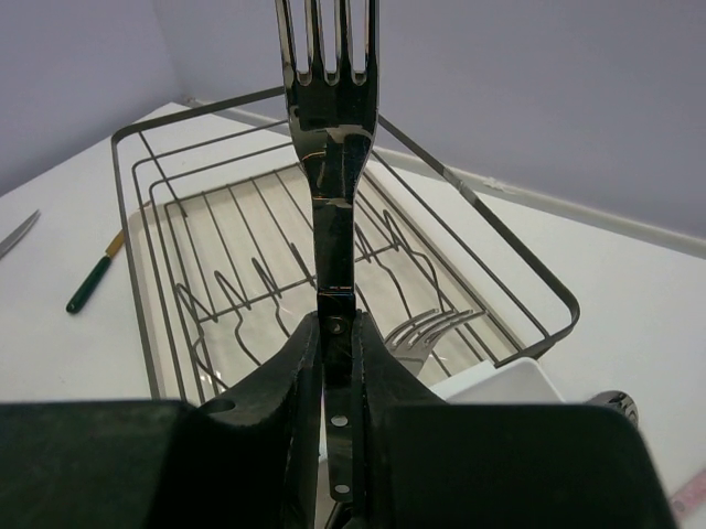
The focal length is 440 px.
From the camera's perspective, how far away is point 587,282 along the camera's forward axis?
45.5cm

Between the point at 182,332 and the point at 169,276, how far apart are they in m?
0.079

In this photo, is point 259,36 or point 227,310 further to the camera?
point 259,36

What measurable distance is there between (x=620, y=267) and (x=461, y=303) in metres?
0.195

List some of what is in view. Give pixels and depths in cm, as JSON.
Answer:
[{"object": "dark metal fork", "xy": [332, 144], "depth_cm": 11.6}]

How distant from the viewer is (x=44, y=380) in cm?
40.6

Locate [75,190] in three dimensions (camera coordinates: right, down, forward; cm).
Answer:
(-40.4, -11.2, 62.2)

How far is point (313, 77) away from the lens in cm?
11.0

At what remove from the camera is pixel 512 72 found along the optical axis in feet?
1.620

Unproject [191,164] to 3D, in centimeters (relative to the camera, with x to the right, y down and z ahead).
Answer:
(-24.6, -15.5, 65.0)

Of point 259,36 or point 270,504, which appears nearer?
point 270,504

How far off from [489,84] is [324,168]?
1.554 feet

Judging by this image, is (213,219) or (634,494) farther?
(213,219)

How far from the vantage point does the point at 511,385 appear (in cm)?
23.8

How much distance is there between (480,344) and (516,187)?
0.291 metres

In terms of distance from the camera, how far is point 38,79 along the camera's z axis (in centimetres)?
63.5

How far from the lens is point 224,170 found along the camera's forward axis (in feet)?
2.087

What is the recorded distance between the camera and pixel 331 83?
111mm
